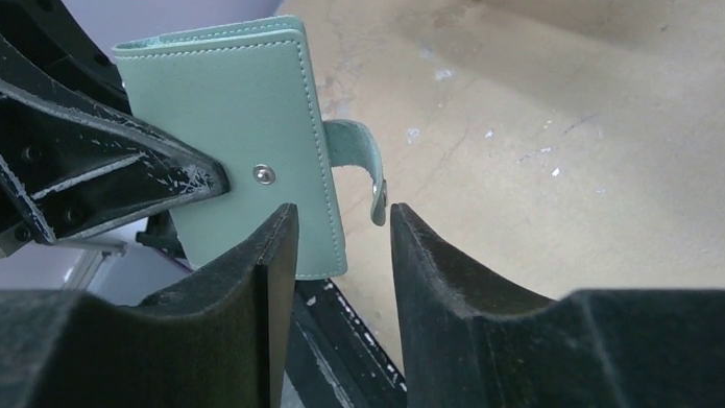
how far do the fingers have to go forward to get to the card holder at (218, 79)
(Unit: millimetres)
41 millimetres.
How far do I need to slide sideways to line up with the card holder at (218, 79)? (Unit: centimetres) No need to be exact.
Left 4 centimetres.
